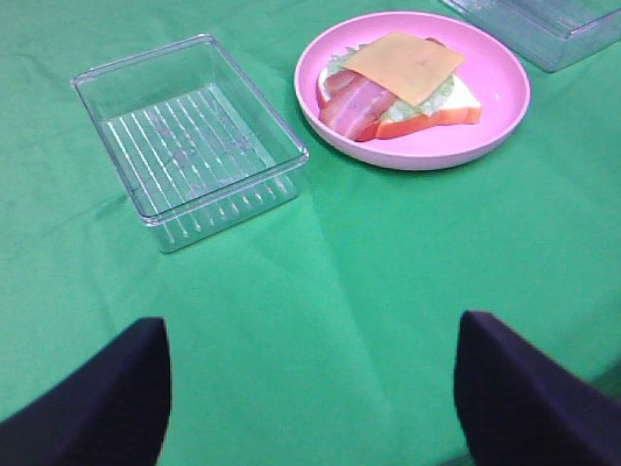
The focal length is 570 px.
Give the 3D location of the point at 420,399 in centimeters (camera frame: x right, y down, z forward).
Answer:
(6.9, 10.4, 37.0)

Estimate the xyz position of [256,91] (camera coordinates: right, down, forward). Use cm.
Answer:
(-4.5, -11.9, 47.8)

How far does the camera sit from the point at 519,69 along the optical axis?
0.524m

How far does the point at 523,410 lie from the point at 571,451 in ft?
0.049

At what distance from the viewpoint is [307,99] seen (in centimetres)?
51.5

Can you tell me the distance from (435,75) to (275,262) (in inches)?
9.14

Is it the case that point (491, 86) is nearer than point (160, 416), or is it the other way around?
point (160, 416)

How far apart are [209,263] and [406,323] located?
150 mm

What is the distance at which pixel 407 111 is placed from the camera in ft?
1.631

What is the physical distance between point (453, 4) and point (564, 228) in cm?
31.7

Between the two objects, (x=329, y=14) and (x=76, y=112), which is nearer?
(x=76, y=112)

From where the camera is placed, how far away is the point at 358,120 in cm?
49.1

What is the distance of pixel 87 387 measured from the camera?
89 mm

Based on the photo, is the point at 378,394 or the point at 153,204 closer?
the point at 378,394

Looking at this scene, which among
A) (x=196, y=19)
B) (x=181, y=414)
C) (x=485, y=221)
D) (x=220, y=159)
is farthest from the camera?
(x=196, y=19)

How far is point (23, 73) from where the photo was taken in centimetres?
57.4

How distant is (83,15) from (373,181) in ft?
1.311

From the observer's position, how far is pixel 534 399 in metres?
0.087

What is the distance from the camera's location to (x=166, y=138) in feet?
1.688

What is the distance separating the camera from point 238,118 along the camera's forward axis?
528 mm

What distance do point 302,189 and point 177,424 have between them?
0.206m

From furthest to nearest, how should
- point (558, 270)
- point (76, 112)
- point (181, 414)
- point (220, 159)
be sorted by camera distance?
point (76, 112), point (220, 159), point (558, 270), point (181, 414)

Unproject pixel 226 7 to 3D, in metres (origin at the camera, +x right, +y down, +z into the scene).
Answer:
(-0.096, -0.257, 0.646)
